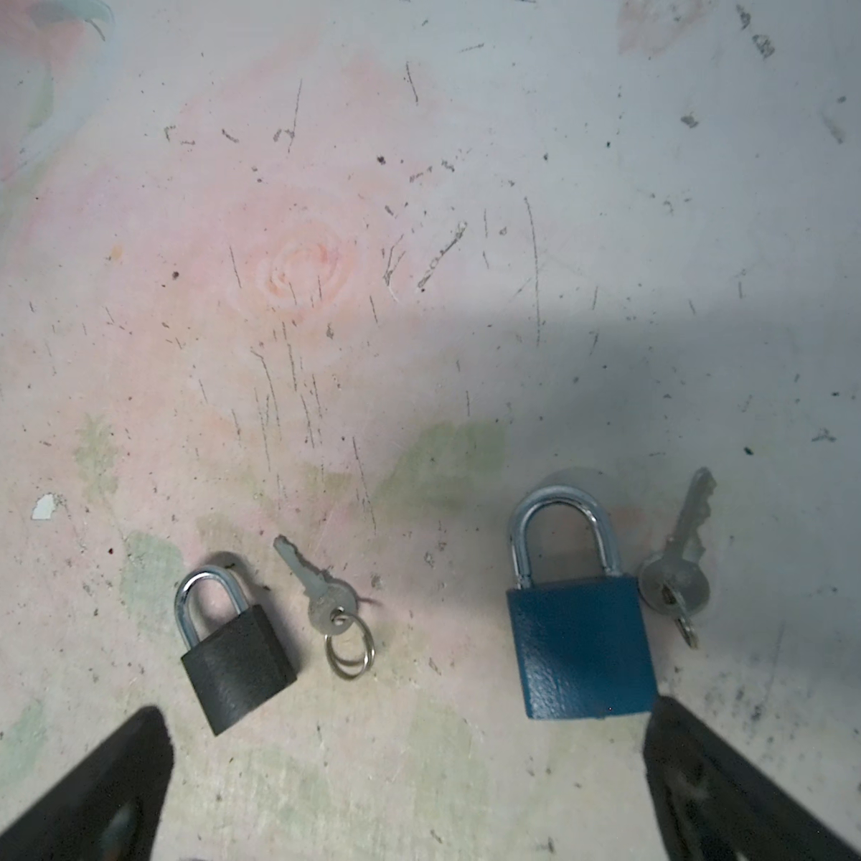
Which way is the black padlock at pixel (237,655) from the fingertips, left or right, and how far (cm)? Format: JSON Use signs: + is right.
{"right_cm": -5.3}
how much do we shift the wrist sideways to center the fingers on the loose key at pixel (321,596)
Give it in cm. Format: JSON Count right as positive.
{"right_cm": -2.5}
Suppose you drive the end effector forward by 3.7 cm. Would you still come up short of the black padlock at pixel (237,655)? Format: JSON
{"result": true}
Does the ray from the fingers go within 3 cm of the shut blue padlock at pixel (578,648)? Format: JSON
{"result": false}
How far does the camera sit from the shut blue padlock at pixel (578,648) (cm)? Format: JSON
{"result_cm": 14.1}
